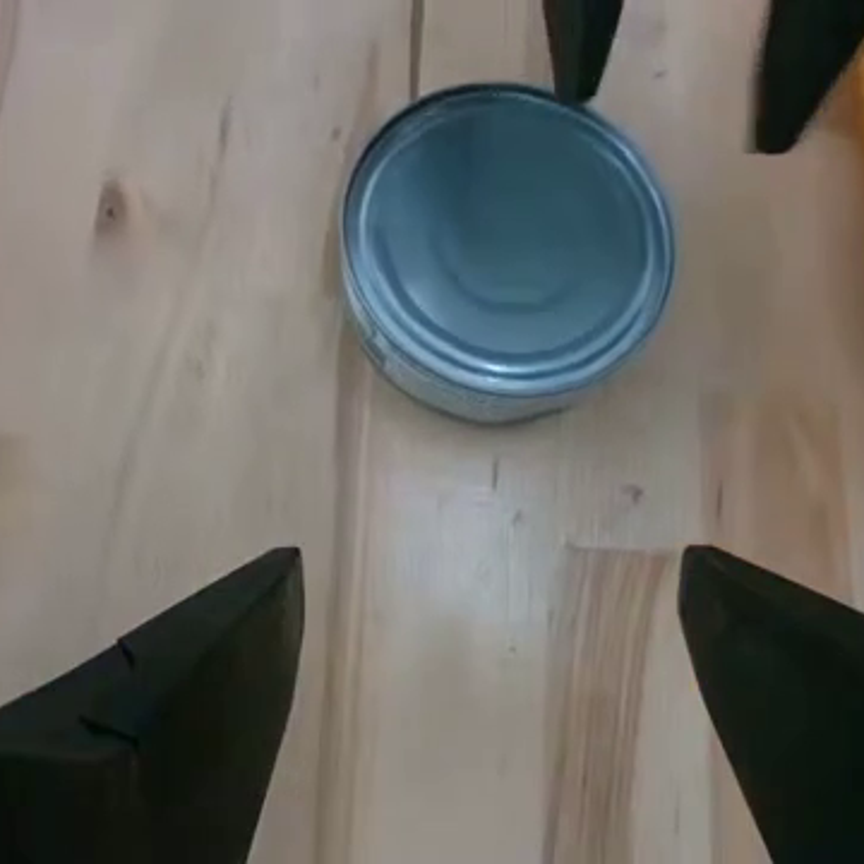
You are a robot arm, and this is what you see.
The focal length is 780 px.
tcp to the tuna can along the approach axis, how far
The axial distance from the jaws to the tuna can is 101 mm.
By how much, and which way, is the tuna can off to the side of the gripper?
Laterally, the tuna can lies away from the gripper tips by 10 mm to the right.
